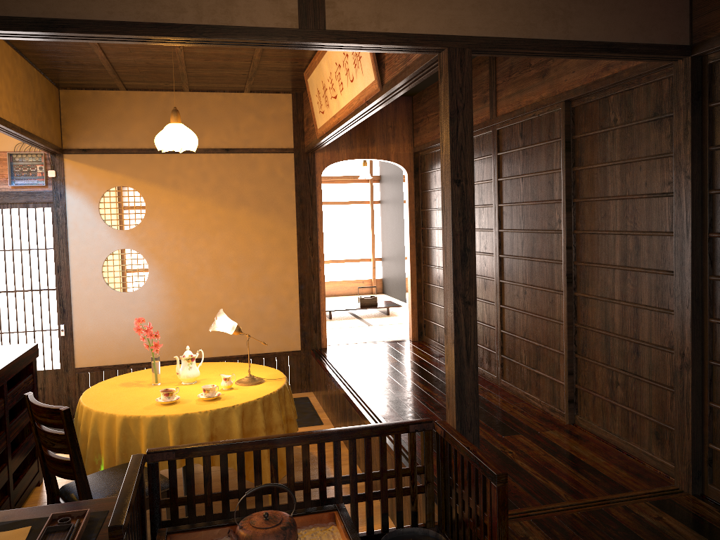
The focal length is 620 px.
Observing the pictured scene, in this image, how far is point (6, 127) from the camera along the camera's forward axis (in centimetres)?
416

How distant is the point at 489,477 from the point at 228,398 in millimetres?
2154

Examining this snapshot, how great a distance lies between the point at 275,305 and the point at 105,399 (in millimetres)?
2562

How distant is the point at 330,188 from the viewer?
14993 millimetres

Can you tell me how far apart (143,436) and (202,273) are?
2.77m

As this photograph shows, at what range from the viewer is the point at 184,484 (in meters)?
3.66

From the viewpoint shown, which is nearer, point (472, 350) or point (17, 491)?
point (472, 350)

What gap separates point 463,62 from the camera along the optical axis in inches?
99.5

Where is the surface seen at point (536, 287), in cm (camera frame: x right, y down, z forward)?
(119, 24, 422)

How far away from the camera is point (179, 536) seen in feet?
6.80

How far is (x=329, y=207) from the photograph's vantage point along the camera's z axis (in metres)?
15.0

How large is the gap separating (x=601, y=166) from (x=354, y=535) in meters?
2.49

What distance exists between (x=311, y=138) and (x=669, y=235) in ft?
11.7

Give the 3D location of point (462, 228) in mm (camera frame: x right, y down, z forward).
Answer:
(420, -95, 2560)

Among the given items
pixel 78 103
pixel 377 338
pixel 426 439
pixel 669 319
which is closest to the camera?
pixel 426 439

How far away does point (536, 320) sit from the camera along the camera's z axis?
4.26m

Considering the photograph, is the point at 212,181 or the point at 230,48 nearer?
the point at 230,48

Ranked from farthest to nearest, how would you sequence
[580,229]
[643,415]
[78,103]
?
1. [78,103]
2. [580,229]
3. [643,415]

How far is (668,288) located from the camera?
3080 mm

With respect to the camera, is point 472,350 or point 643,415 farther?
point 643,415

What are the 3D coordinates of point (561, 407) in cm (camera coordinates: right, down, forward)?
(129, 100, 400)

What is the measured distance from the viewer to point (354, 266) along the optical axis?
1514cm

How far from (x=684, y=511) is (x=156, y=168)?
5.06 meters
